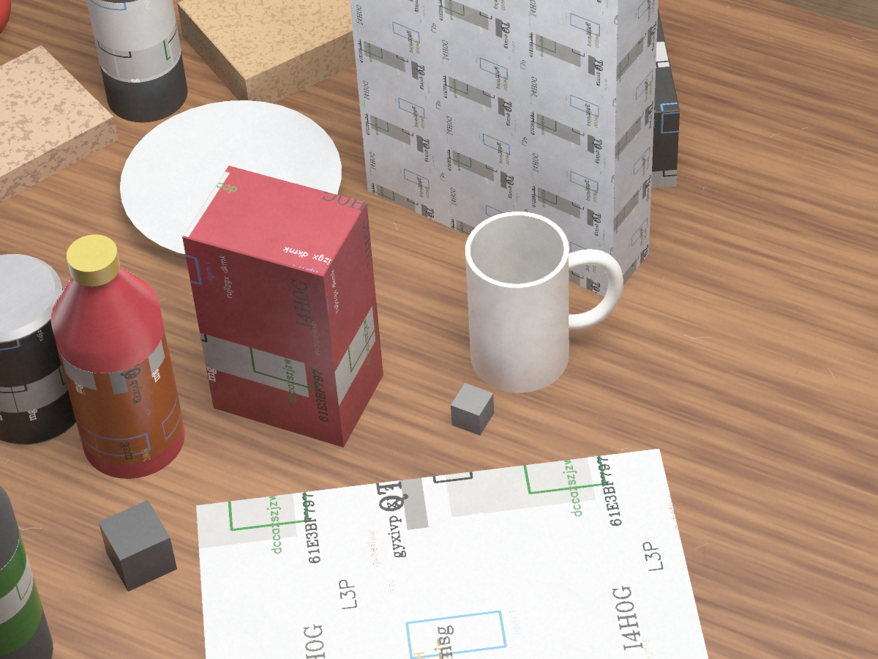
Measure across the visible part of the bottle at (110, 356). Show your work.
True size ~ 6.5 cm
Edge pixels: (63, 368), (166, 343)
Apparent size = sqrt((166 - 63)**2 + (368 - 343)**2) = 106 px
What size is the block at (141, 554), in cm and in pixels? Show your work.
True size ~ 4.6 cm
Edge pixels: (122, 511), (153, 579)
Apparent size = sqrt((153 - 122)**2 + (579 - 511)**2) = 75 px
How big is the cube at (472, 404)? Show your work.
True size ~ 2.8 cm
Edge pixels: (464, 429), (479, 388)
Apparent size = sqrt((479 - 464)**2 + (429 - 388)**2) = 44 px
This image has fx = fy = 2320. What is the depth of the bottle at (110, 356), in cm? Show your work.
Distance from the camera = focal length * true size / apparent size = 2320 * 6.5 / 106 = 142.3 cm
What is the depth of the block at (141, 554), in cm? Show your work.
Distance from the camera = focal length * true size / apparent size = 2320 * 4.6 / 75 = 142.3 cm
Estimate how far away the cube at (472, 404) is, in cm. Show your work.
Distance from the camera = focal length * true size / apparent size = 2320 * 2.8 / 44 = 147.6 cm
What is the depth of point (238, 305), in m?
1.43
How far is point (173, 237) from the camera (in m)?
1.60
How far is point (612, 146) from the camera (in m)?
1.46
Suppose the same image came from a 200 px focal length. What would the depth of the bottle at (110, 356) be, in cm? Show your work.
Distance from the camera = focal length * true size / apparent size = 200 * 6.5 / 106 = 12.3 cm
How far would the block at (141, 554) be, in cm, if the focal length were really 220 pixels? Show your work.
Distance from the camera = focal length * true size / apparent size = 220 * 4.6 / 75 = 13.5 cm
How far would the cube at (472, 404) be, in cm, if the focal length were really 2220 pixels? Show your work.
Distance from the camera = focal length * true size / apparent size = 2220 * 2.8 / 44 = 141.3 cm
